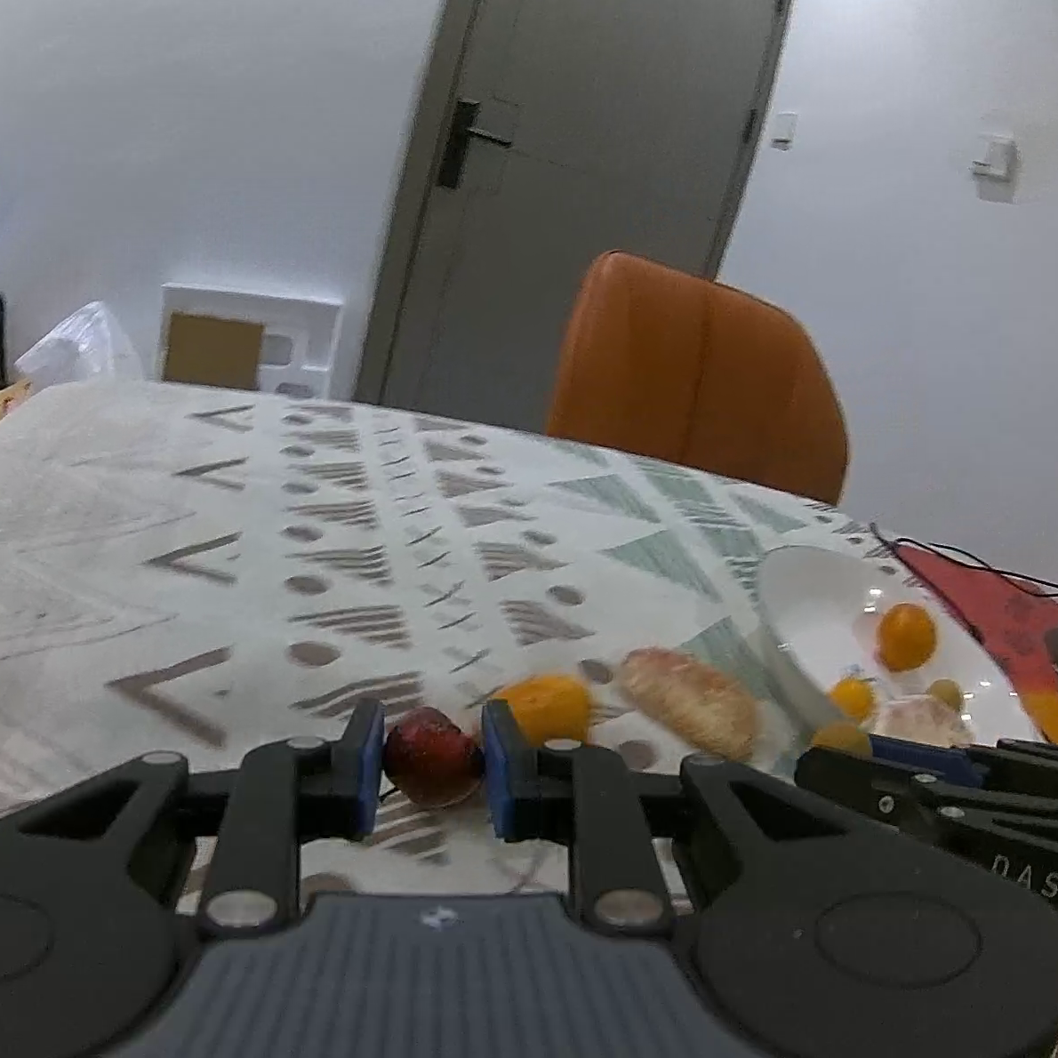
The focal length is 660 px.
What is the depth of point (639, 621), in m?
0.319
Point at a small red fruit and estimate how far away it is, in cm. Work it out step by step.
Pixel: (431, 761)
Edge pixels: (404, 793), (459, 728)
Span in pixels = √((459 − 404)² + (793 − 728)²) = 85 px
True span ≈ 1.8 cm
Depth = focal length × true span / span in pixels = 660 × 1.8 / 85 = 14.0 cm
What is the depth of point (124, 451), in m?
0.352
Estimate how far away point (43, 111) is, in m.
1.144
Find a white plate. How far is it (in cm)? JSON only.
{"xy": [821, 600], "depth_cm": 35.8}
